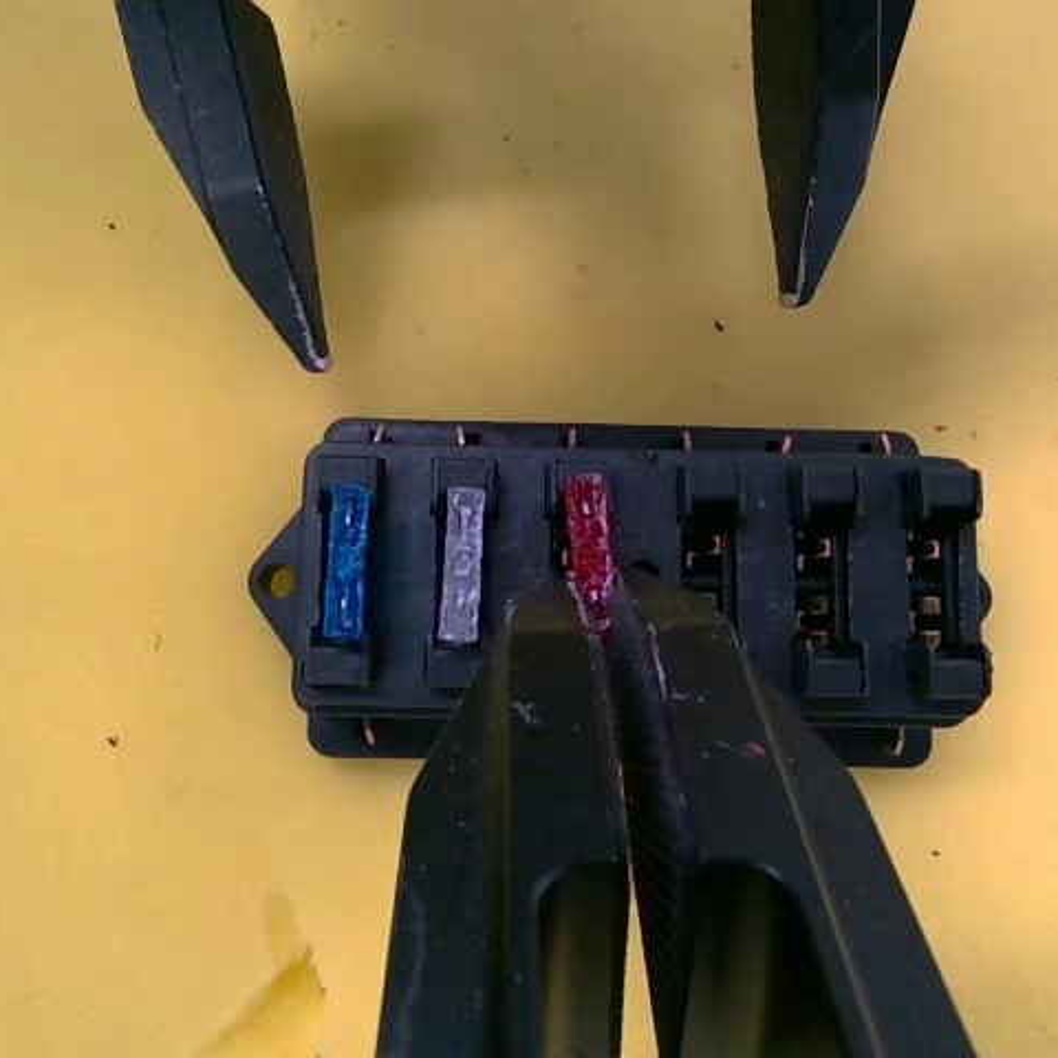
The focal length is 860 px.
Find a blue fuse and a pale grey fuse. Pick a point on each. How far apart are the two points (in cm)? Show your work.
Blue fuse: at (344, 594), depth ~ 11.1 cm
Pale grey fuse: at (461, 585), depth ~ 11.2 cm
Offset in the image plane ~ 1.5 cm
Depth offset = 11.2 - 11.1 = 0.1 cm
Straight-line distance = sqrt(offset in the image plane**2 + depth offset**2) = sqrt(1.5**2 + 0.1**2) = 1.5 cm
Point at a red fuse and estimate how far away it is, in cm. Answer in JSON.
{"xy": [589, 516], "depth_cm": 11.3}
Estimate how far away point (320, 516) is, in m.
0.114
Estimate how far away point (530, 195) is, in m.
0.148
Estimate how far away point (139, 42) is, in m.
0.106
